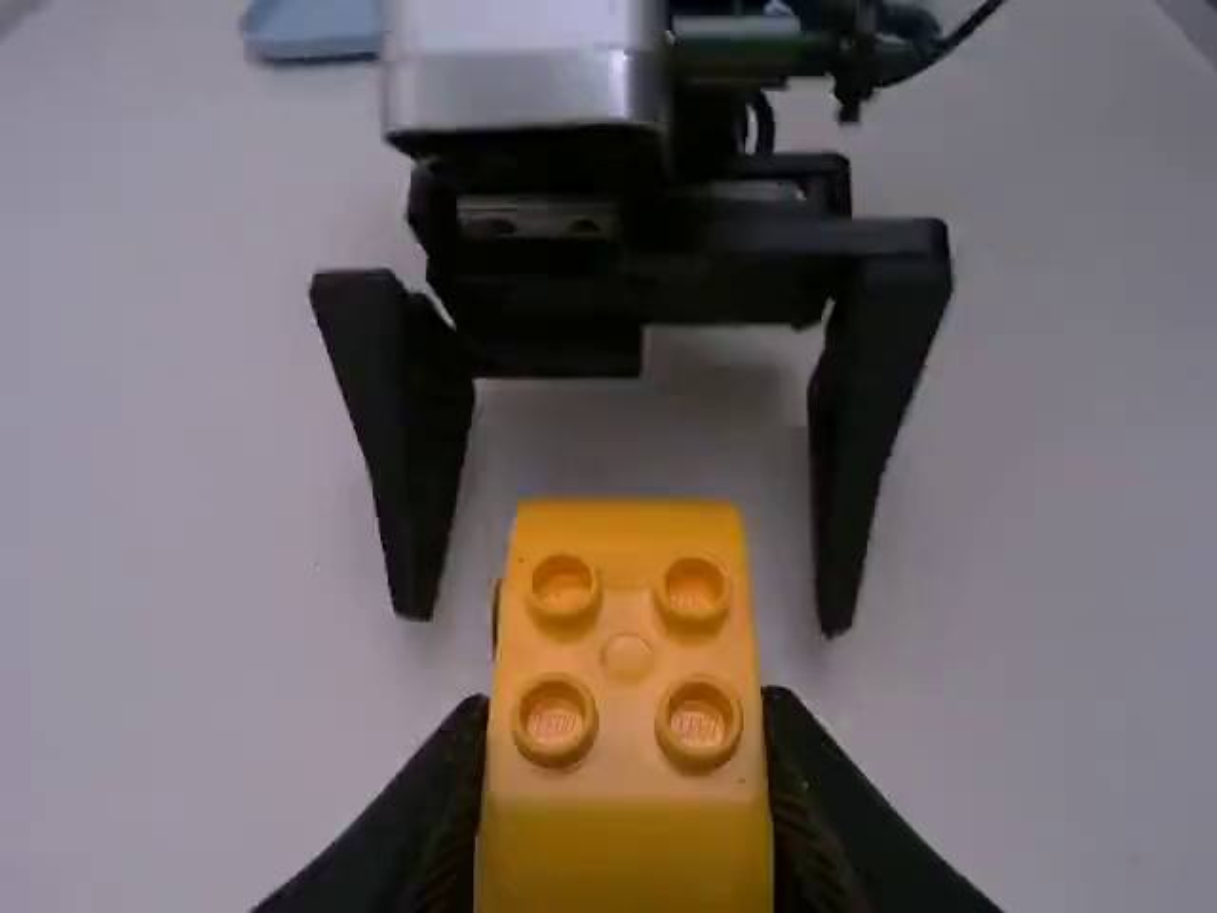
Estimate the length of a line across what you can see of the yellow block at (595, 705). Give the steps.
Physical span ≈ 3.1 cm
Opposite edges: (489, 705), (761, 705)
Span in pixels = 761 − 489 = 272 px
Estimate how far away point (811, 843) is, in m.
0.066
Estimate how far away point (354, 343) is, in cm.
16.0
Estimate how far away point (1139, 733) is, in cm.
17.1
